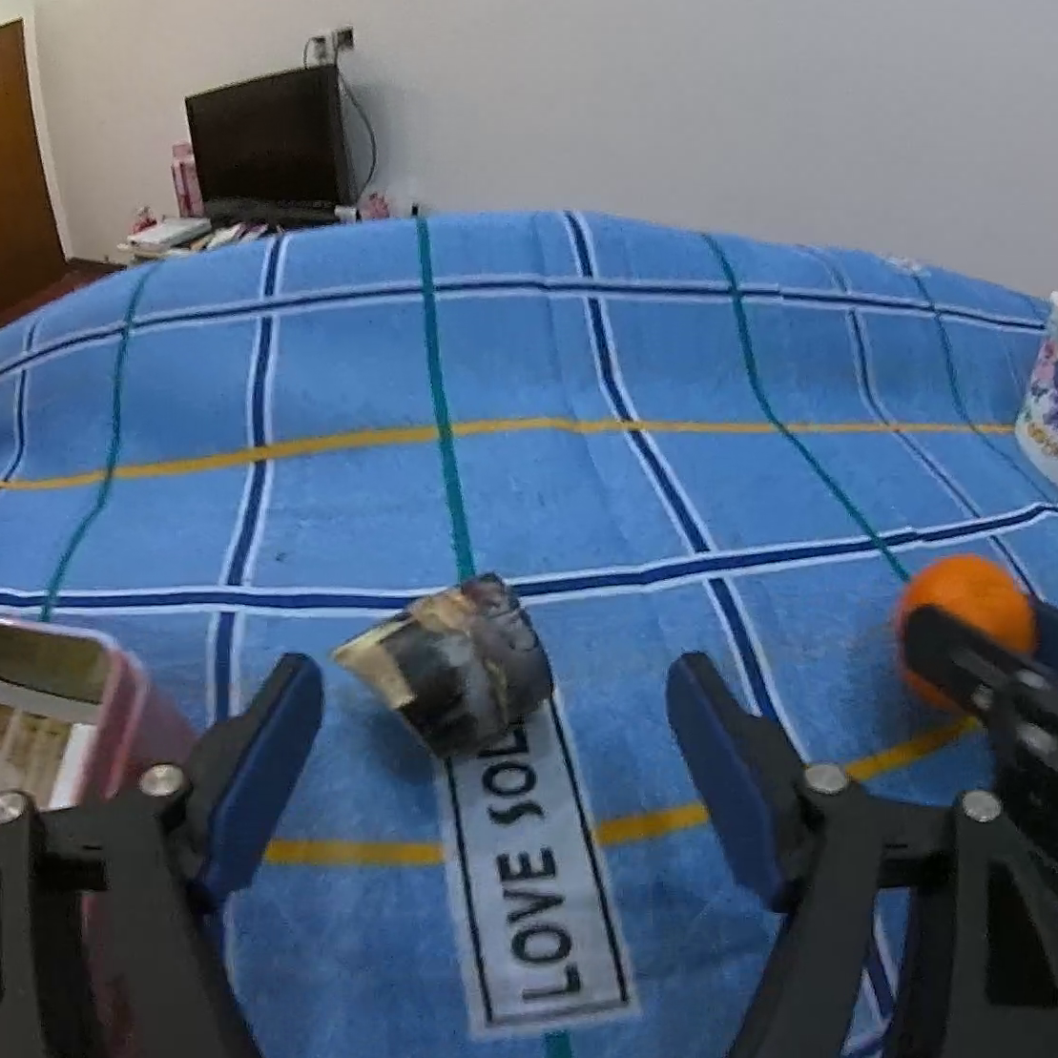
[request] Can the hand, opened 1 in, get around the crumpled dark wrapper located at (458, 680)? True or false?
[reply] False.
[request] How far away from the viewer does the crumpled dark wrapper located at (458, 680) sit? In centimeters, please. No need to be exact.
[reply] Approximately 12 cm.
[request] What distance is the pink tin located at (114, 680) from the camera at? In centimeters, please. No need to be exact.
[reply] It's 10 cm away.
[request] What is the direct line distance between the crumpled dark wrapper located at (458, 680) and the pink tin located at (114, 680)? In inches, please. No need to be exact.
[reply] I get 3 in.
